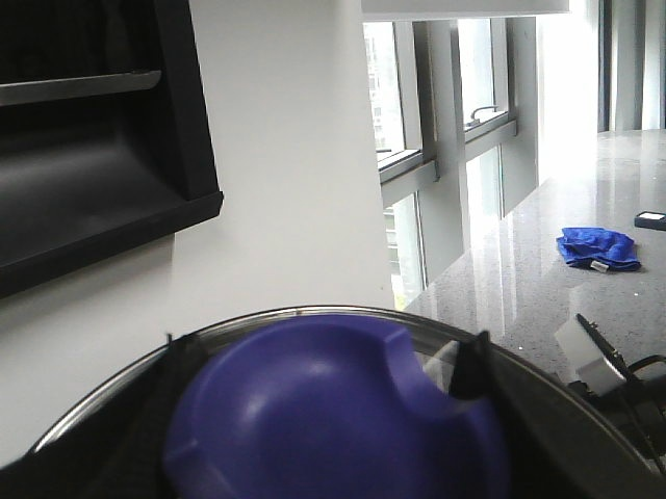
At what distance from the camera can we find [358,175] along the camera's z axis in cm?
73.9

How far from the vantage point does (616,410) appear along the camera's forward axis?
380mm

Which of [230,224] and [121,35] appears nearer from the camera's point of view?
[121,35]

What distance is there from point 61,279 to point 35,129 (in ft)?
0.394

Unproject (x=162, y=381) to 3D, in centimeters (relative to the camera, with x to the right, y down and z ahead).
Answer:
(-2.8, 2.5, 8.3)

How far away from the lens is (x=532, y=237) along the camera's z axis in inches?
44.57

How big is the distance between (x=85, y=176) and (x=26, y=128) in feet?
0.160

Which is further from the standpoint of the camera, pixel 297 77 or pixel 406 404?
pixel 297 77

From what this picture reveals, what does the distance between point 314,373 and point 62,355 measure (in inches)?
15.51

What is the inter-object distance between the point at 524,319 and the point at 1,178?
2.364 ft

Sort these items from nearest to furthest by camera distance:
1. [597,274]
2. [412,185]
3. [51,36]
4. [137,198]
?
[51,36]
[137,198]
[597,274]
[412,185]

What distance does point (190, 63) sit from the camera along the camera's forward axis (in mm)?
396

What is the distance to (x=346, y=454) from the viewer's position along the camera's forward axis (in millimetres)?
82

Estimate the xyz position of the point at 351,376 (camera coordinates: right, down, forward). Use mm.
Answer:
(3, 27, 92)

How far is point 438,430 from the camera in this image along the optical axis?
80 millimetres

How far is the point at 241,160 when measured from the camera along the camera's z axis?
1.805 feet

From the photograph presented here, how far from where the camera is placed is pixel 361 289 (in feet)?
2.553

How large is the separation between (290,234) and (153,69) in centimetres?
28.9

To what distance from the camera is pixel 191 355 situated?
0.096m

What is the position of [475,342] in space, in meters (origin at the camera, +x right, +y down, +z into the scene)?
(0.026, 0.022, 0.095)

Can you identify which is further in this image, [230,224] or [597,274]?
[597,274]

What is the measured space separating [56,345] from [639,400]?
1.469 feet

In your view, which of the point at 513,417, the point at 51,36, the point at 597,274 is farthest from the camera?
the point at 597,274
